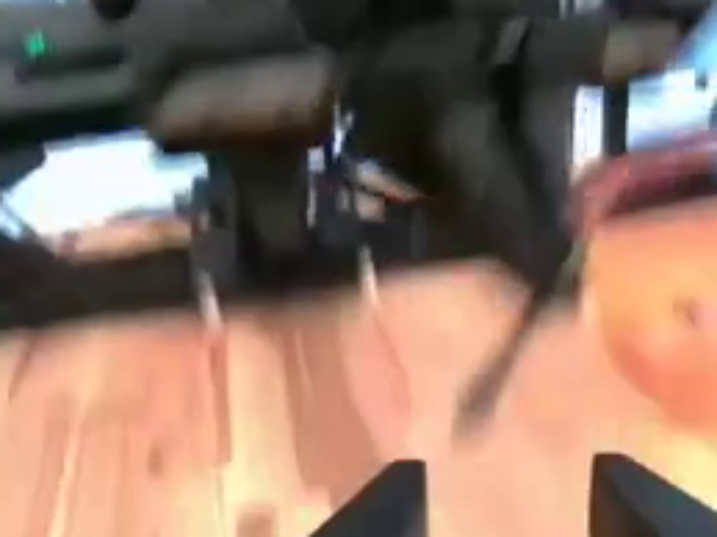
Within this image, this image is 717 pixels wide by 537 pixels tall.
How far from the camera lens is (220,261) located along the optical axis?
63.6cm

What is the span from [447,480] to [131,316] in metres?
0.28

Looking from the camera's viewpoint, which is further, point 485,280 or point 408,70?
point 485,280

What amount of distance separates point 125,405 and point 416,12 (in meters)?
0.35

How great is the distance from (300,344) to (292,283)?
0.242 feet

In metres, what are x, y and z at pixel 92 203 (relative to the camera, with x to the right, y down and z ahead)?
(-0.228, -0.055, 0.802)

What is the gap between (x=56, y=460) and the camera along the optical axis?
481mm

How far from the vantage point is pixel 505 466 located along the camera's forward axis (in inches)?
17.16

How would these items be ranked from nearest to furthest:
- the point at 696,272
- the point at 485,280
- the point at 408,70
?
the point at 408,70
the point at 696,272
the point at 485,280

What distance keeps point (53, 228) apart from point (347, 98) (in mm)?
583

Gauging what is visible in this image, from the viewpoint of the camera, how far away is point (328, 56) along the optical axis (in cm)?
24.7

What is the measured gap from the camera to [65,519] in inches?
17.13

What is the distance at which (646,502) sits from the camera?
3.39 inches

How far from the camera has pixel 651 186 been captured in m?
0.70

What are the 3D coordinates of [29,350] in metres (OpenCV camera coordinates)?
(-0.211, 0.053, 0.592)

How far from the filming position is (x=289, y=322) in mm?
592

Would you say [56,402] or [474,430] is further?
[56,402]

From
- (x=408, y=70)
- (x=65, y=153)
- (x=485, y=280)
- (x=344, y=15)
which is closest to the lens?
(x=408, y=70)

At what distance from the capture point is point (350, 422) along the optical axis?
0.48 meters

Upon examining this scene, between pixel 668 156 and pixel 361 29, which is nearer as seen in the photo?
pixel 361 29

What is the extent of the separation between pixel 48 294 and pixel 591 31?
0.47m

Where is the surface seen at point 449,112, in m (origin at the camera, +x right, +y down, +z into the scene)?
(0.023, -0.039, 0.230)

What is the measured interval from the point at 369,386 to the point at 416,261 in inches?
6.12
